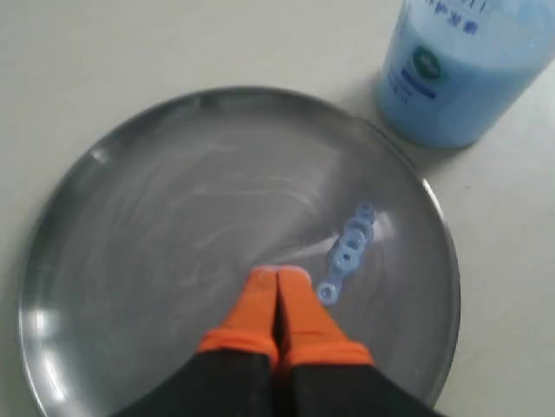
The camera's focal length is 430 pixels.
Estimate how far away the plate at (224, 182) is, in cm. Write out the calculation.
Physical size ≈ 25.6 cm
Edges: (27, 256), (451, 242)
Size in pixels = √((451 - 27)² + (256 - 242)²) = 424 px
Distance from the camera = focal length × physical size / size in pixels = 430 × 25.6 / 424 = 26.0 cm
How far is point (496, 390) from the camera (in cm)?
24.0
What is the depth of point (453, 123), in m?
0.261
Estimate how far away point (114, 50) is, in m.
0.335
